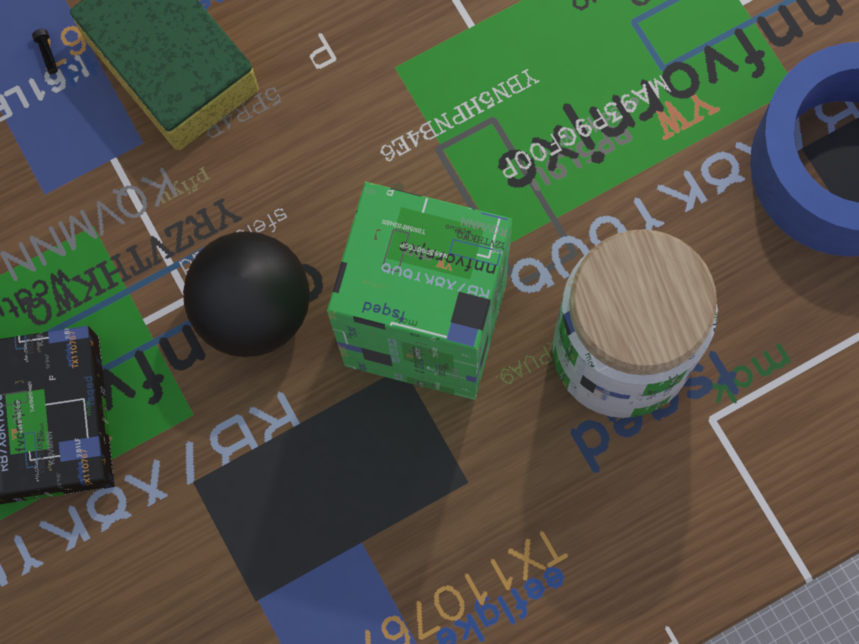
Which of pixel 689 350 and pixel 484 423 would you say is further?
pixel 484 423

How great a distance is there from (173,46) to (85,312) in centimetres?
15.4

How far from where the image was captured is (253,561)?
87.4cm

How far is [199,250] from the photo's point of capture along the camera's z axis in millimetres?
916

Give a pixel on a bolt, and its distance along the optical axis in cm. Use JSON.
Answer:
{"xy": [45, 49], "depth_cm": 93.8}

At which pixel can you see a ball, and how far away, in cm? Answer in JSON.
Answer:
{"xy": [246, 293], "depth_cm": 84.1}

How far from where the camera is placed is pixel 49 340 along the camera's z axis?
2.872ft

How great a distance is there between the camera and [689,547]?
871 millimetres

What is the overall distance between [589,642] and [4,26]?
0.48m

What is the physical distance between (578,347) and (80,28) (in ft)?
1.13

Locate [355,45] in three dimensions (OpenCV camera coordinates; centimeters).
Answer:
(-4.2, -15.8, 94.3)

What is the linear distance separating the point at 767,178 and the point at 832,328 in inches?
3.54

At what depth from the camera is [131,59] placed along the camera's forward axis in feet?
2.96

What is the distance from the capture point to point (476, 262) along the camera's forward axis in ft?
2.56

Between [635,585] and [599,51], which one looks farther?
[599,51]

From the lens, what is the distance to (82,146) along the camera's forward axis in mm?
932

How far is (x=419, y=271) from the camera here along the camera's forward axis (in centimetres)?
78.1

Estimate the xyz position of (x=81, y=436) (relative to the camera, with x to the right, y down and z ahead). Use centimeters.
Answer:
(-18.2, 6.0, 86.3)

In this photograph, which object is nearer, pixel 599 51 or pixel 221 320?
pixel 221 320
